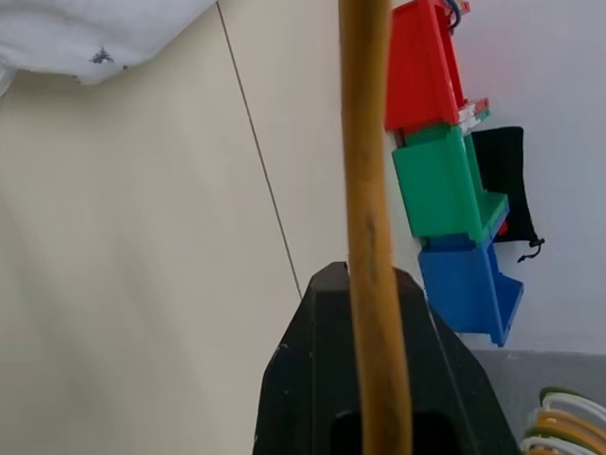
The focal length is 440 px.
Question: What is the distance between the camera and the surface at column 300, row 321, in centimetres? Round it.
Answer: Around 7 centimeters.

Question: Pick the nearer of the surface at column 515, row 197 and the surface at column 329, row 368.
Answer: The surface at column 329, row 368 is closest.

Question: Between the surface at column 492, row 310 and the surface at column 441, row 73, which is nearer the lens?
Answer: That's the surface at column 441, row 73.

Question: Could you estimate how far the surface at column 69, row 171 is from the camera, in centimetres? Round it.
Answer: Estimated at 18 centimeters.

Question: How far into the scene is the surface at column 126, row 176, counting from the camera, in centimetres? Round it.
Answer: Estimated at 20 centimeters.

